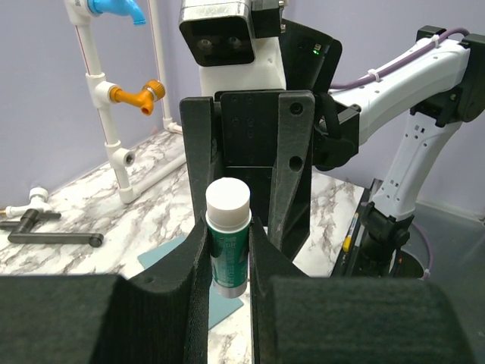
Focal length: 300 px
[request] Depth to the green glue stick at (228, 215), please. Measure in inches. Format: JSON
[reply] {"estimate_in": 4.5}
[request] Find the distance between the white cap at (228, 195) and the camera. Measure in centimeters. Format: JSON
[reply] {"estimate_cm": 11.8}
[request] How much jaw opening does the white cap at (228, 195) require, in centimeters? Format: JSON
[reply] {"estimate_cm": 1.7}
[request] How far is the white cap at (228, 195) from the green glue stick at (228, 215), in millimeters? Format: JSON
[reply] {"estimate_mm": 9}
